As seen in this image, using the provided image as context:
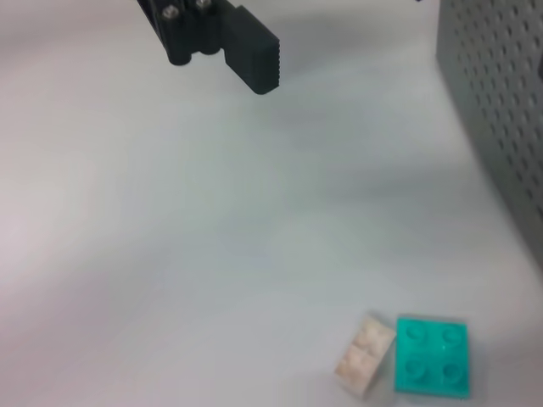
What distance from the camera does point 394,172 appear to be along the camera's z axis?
0.976ft

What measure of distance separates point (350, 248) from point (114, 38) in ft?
0.850

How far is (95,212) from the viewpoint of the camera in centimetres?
31.5

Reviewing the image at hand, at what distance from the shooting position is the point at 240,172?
315 millimetres

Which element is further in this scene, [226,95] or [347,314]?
[226,95]

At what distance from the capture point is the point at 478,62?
25.8cm

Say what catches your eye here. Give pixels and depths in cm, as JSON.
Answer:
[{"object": "teal block", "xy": [432, 356], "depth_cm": 23.2}]

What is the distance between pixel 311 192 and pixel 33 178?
0.601ft

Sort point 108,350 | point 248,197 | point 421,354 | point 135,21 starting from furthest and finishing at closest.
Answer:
point 135,21 > point 248,197 > point 108,350 > point 421,354

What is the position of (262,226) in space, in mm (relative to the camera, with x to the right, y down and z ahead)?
(-8, 12, 292)

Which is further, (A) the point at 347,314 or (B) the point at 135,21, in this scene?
(B) the point at 135,21

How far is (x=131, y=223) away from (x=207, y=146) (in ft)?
0.225

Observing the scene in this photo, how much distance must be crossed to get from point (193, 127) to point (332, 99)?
9.3 centimetres

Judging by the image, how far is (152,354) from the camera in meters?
0.261

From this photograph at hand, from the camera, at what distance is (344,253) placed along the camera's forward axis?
0.275 m

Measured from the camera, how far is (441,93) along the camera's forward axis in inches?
12.69

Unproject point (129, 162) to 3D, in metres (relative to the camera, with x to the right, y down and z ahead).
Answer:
(-0.095, -0.028, 0.333)

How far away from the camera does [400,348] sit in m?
0.236
